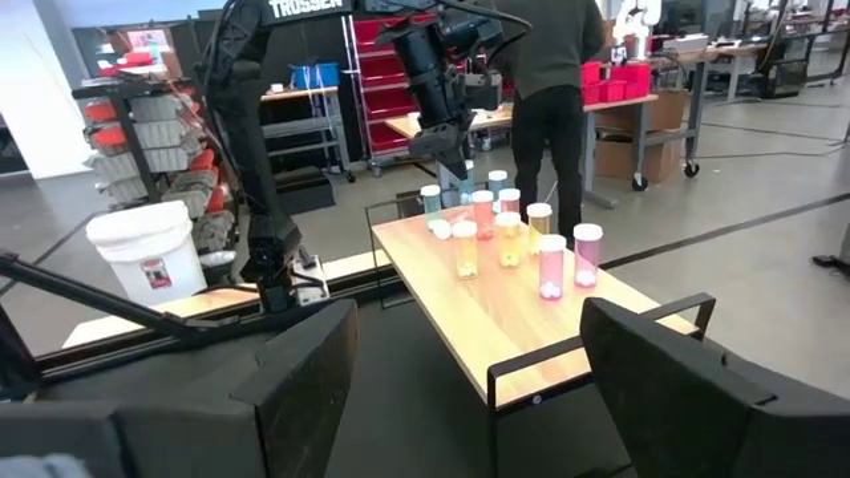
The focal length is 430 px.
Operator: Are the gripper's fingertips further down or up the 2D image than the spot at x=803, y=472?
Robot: The gripper's fingertips are further up in the 2D image.
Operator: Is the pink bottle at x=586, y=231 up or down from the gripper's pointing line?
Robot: Move the gripper down.
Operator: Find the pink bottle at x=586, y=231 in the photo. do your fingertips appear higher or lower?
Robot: In the photo, the fingertips appear lower than the pink bottle at x=586, y=231.
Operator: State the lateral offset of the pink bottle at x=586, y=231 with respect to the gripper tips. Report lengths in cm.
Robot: About 14.5cm right, I think.
